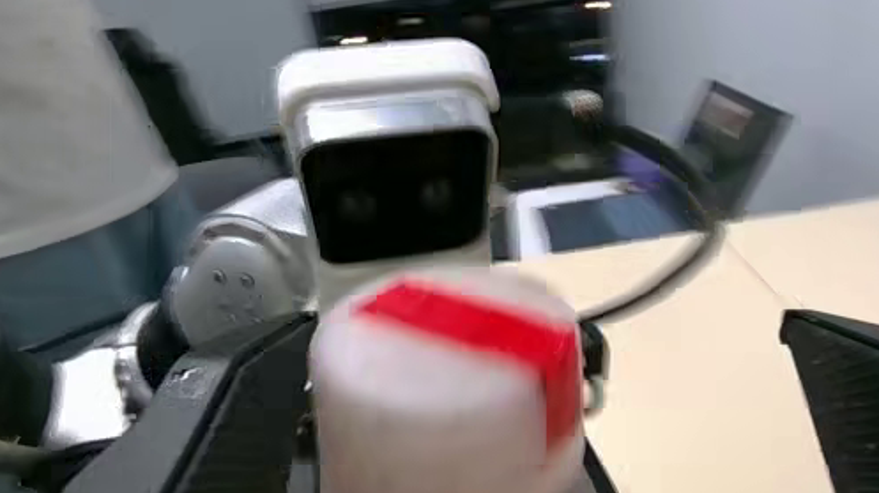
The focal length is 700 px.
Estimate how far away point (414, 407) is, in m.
0.087
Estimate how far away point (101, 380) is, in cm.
33.2
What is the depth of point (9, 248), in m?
0.833
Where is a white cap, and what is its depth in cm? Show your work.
Pixel: (444, 371)
Endpoints: (317, 422), (581, 391)
Span in the image = √((581 − 317)² + (422 − 391)²) = 266 px
Real span ≈ 3.7 cm
Distance from the camera = focal length × real span / span in the image = 700 × 3.7 / 266 = 9.7 cm
